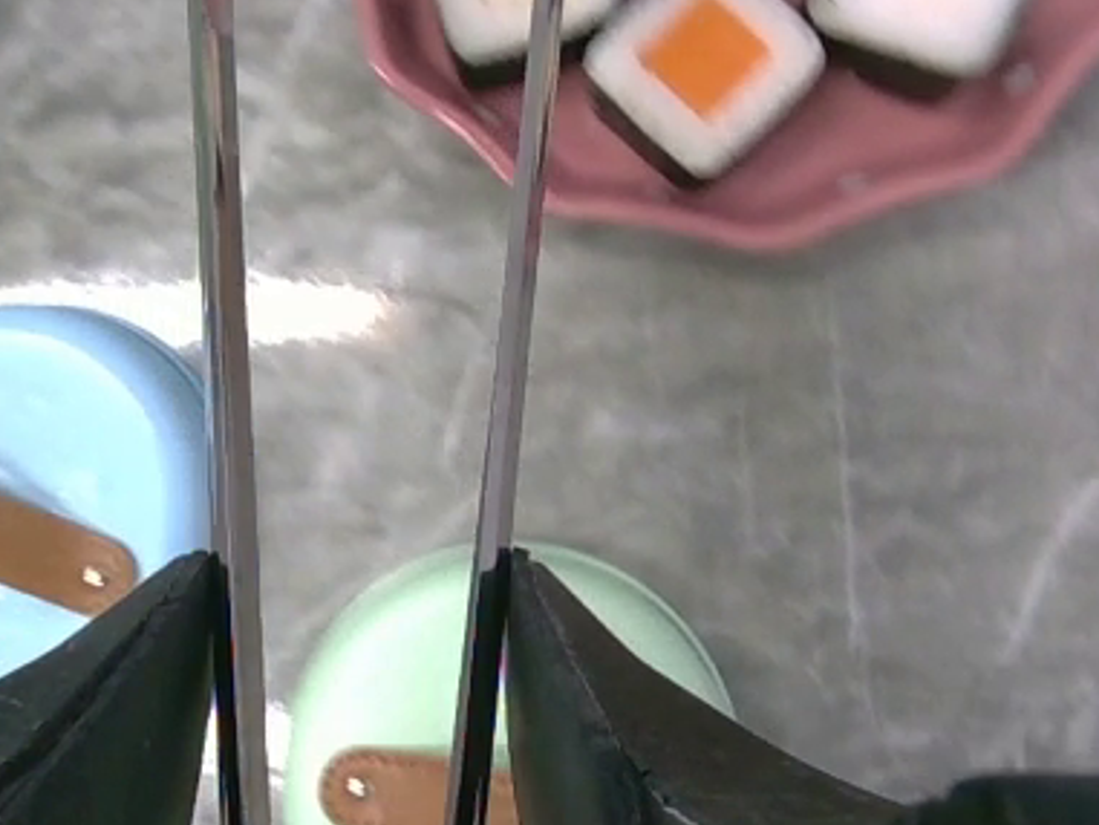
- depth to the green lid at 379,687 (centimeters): 26.3
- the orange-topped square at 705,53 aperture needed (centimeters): 2.1
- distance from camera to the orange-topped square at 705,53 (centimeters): 24.7
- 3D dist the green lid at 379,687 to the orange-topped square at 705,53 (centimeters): 16.0
